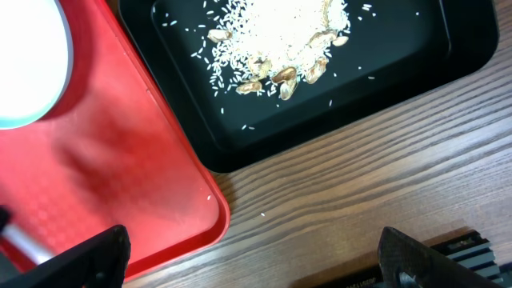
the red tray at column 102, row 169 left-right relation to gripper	left
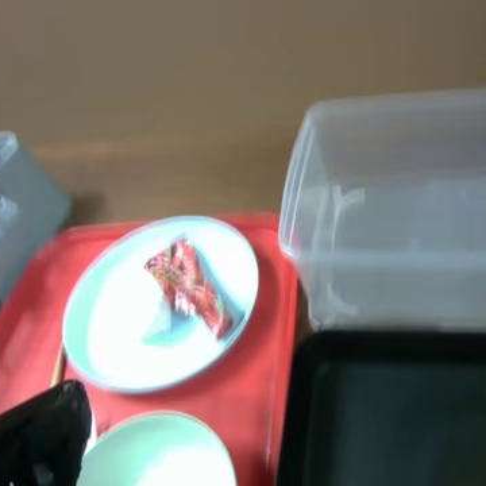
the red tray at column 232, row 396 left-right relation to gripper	left
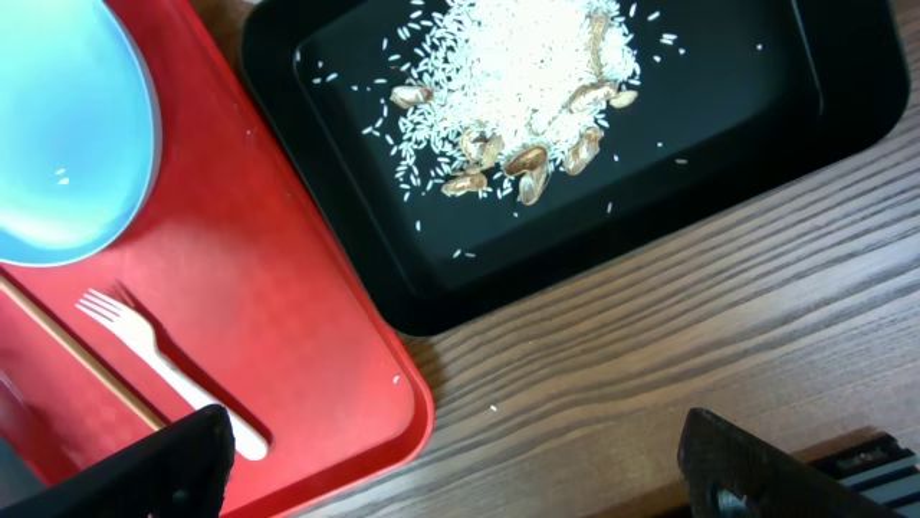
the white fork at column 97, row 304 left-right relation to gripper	left
